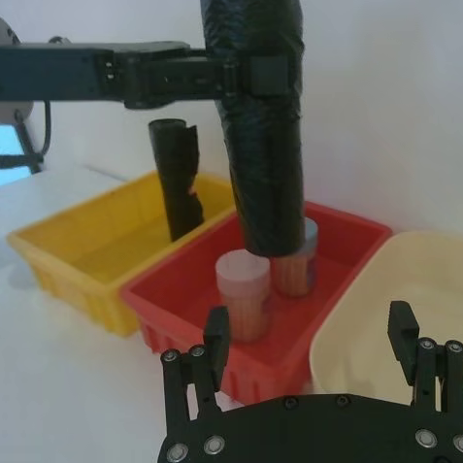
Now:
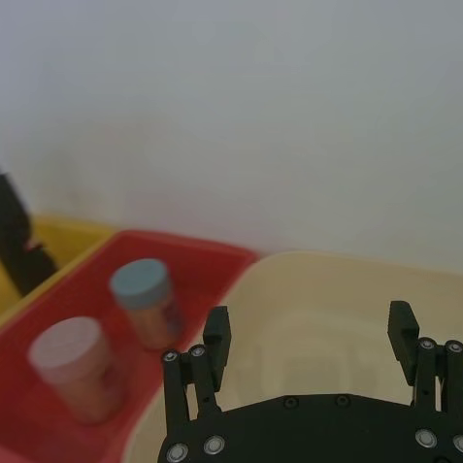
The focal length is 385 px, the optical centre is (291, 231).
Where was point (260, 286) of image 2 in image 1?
[394, 258]
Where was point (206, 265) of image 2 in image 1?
[339, 234]
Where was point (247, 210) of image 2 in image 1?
[390, 189]
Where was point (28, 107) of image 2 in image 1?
hidden
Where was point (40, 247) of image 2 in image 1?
[195, 195]
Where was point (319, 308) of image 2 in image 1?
[439, 290]
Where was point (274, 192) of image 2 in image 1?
[422, 176]
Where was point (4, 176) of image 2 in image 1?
[194, 127]
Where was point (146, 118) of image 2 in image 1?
[318, 96]
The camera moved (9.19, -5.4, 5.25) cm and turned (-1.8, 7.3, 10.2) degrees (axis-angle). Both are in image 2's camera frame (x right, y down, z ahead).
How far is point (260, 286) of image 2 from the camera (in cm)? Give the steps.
Same point in image 1: (394, 258)
Lens distortion: small
With the camera's turn undone = (394, 258) rotated by (1.8, -7.3, -10.2) degrees = (345, 232)
Disparity in x = 345 - 260 = 85 px
Pixels from centre = 345 - 291 = 54 px
Depth = (focal length × move right - pixels from centre × move ahead) / disparity = (385 × 9.19 - 54 × 5.25) / 85 = (3538.15 - 283.5) / 85 = 3254.65 / 85 = 38.3 cm
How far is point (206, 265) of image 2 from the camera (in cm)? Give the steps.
Same point in image 1: (339, 234)
Lens distortion: small
With the camera's turn undone = (339, 234) rotated by (1.8, -7.3, -10.2) degrees = (289, 218)
Disparity in x = 289 - 206 = 83 px
Pixels from centre = 289 - 291 = -2 px
Depth = (focal length × move right - pixels from centre × move ahead) / disparity = (385 × 9.19 - (-2) × 5.25) / 83 = (3538.15 - (-10.5)) / 83 = 3548.65 / 83 = 42.8 cm
